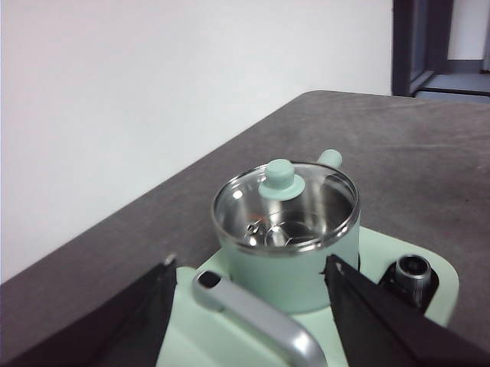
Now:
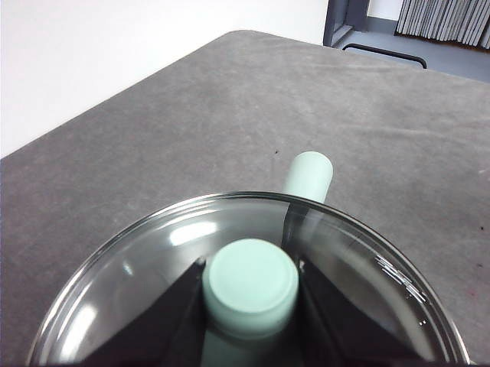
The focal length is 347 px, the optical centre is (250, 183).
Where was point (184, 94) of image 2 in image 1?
[269, 136]
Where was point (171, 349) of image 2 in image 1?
on the gripper
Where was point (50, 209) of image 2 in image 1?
[196, 200]
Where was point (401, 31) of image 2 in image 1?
[487, 69]
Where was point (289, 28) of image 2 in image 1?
[355, 83]
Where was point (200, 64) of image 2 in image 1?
[280, 117]
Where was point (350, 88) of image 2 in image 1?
[389, 121]
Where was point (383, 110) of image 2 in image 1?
[411, 133]
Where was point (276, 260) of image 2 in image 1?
[287, 162]
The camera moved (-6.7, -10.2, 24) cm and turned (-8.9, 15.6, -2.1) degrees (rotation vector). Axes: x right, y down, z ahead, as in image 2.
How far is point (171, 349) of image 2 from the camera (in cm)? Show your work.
In image 1: it moves with the camera, so can't triangulate
Estimated depth ≈ 7.9 cm
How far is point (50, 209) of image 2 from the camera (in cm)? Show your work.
In image 1: (196, 200)
Lens distortion: small
Corrected for the turn = (196, 200) rotated by (8.9, -15.6, 2.1) degrees = (92, 141)
Disparity in y = 141 - 209 = -68 px
Pixels from centre = 141 - 183 = -42 px
Depth = (focal length × move down - pixels from centre × move ahead) / disparity = (347 × (-10.2) - (-42) × 24) / (-68) = (-3539.4 - (-1008)) / (-68) = -2531.4 / (-68) = 37.2 cm
